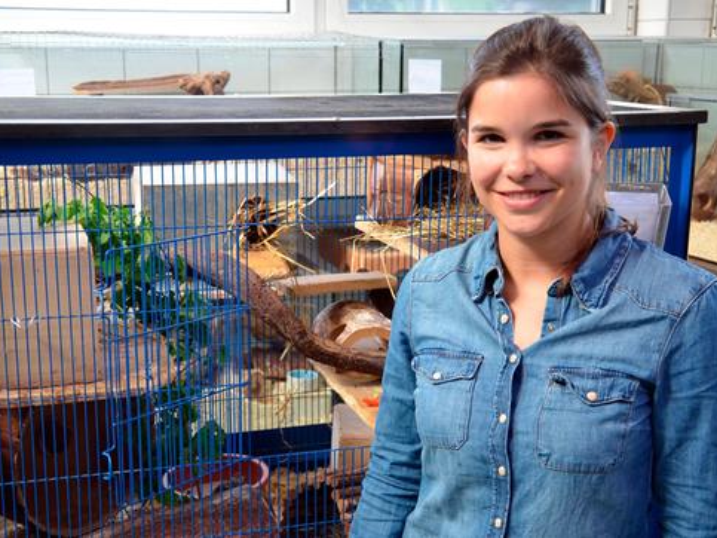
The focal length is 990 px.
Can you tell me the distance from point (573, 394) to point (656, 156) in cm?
106

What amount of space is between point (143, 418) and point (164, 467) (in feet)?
0.43

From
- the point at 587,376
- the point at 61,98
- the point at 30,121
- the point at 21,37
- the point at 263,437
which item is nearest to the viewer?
the point at 587,376

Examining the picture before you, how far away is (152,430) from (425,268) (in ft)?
3.25

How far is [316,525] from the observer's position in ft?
7.71

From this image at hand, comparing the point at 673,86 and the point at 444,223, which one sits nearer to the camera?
the point at 444,223

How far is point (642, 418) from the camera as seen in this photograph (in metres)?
1.06

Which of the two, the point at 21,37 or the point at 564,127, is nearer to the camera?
the point at 564,127

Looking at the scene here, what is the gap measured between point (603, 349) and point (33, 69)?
2855 mm

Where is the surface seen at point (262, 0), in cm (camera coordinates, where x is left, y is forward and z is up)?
(38, 391, 106)

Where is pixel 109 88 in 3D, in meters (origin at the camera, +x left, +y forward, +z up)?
(0.86, 3.43, 0.62)

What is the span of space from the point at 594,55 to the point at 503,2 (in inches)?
123

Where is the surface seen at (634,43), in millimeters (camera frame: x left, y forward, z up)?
(-1065, 3844, 868)

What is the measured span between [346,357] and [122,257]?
0.58m

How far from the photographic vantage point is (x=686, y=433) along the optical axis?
1041 mm

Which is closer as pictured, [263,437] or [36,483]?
[36,483]

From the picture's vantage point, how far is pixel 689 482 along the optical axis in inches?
41.4

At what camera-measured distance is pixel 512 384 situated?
1.10 meters

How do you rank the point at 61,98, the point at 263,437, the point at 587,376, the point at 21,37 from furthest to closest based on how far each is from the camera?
the point at 21,37 > the point at 263,437 > the point at 61,98 > the point at 587,376

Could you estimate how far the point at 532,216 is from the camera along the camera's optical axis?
1.10 metres

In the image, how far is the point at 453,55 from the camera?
12.1ft

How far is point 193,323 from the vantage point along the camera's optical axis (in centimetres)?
192

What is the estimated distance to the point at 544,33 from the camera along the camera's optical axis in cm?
111
